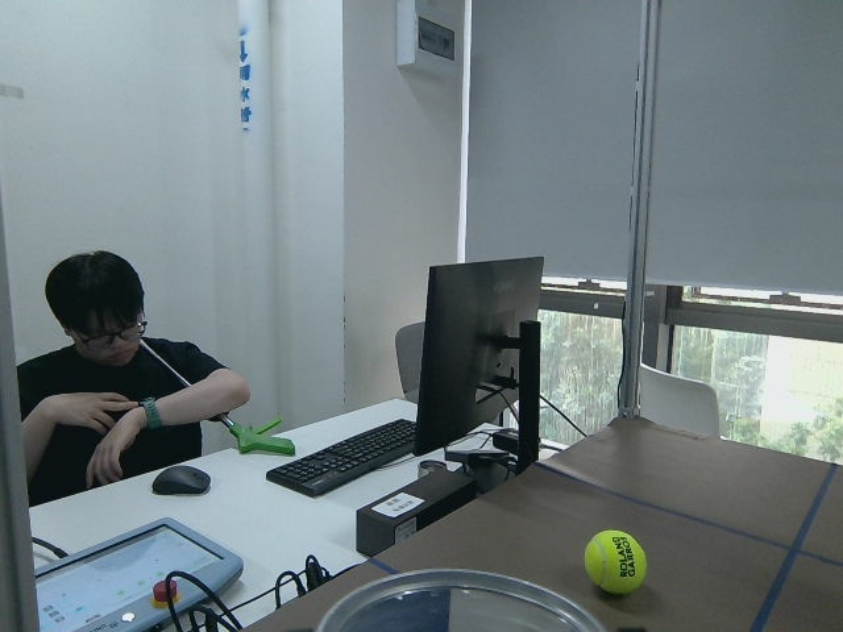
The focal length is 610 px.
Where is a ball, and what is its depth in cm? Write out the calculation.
Location: (615, 560)
Opposite edges: (595, 582), (636, 541)
Span in pixels = sqrt((636 - 595)^2 + (582 - 541)^2) = 58 px
Actual span: about 6.5 cm
Depth = focal length * actual span / span in pixels = 610 * 6.5 / 58 = 68.4 cm
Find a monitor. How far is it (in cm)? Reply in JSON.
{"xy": [481, 302], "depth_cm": 114.0}
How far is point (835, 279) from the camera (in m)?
2.17
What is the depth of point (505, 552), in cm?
78.2
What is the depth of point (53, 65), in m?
2.09
